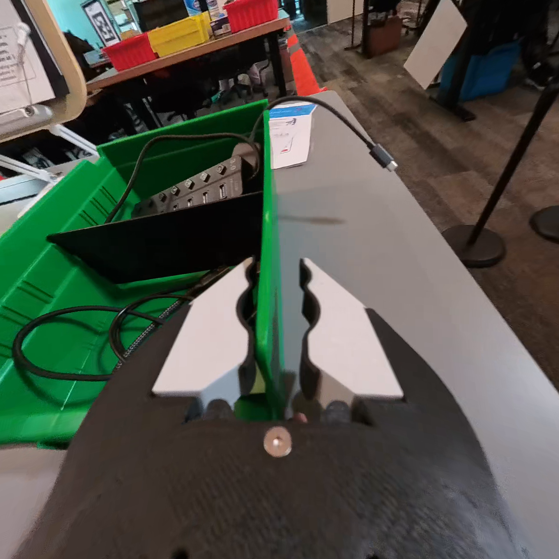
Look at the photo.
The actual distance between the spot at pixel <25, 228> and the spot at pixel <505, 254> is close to 1.40 m.
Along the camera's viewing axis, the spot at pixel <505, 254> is 0.99 m out.
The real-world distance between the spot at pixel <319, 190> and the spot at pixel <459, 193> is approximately 1.37 m.
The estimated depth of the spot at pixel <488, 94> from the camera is 1.83 m.
